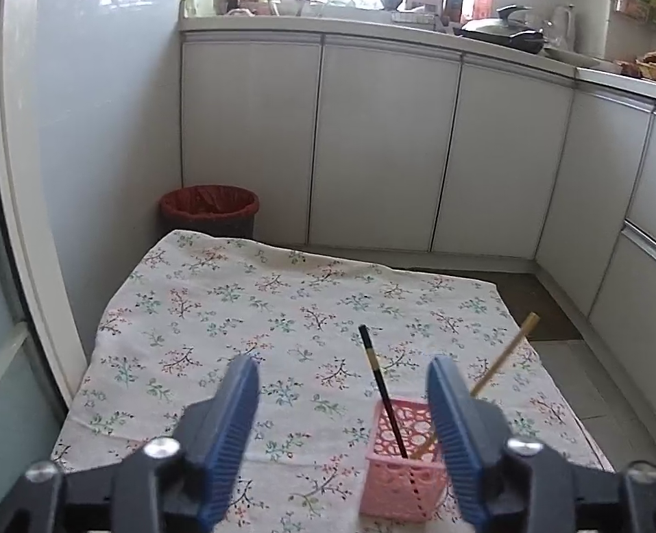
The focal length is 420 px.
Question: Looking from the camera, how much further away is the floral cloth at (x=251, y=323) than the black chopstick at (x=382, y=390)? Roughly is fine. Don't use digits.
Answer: twenty-three centimetres

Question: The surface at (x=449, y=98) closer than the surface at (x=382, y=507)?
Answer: no

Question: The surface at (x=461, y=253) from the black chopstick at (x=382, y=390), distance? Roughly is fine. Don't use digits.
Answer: one hundred eleven centimetres

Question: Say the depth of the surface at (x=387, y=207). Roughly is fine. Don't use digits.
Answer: one hundred twenty-seven centimetres

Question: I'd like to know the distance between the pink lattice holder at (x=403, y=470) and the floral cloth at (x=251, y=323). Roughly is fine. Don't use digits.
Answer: thirty-four centimetres

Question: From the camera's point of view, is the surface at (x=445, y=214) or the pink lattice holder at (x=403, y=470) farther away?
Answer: the surface at (x=445, y=214)

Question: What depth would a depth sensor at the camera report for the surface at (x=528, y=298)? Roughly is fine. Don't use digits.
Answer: one hundred thirty centimetres

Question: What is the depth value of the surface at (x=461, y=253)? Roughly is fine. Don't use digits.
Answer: one hundred thirty-seven centimetres

